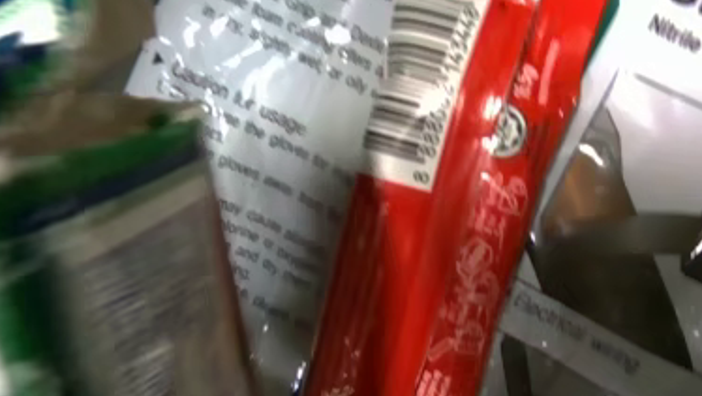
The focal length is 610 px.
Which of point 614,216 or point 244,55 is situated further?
point 244,55

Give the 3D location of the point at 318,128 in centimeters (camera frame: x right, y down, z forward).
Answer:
(-0.5, -1.2, 11.4)

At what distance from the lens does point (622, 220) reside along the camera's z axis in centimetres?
9.7

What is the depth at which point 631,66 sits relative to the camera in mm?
96

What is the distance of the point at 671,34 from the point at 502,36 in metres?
0.027

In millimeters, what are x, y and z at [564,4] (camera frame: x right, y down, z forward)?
(35, -32, 98)

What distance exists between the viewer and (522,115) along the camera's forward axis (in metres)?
0.099

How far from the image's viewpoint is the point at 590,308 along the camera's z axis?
9.8cm

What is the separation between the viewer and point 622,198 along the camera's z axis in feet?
0.317

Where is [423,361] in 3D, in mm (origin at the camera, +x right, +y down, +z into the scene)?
(13, 29, 105)

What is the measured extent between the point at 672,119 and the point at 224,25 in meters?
0.081

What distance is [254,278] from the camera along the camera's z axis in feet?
0.388

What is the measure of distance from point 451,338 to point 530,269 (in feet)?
0.060

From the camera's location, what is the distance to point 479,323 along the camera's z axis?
103 millimetres

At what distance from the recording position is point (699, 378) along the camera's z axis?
9.4cm

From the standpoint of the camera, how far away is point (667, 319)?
95 millimetres

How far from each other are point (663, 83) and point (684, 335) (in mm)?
42

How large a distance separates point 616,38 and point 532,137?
21 mm

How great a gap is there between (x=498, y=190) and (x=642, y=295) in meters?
0.030

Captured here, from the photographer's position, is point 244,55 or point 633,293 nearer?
point 633,293
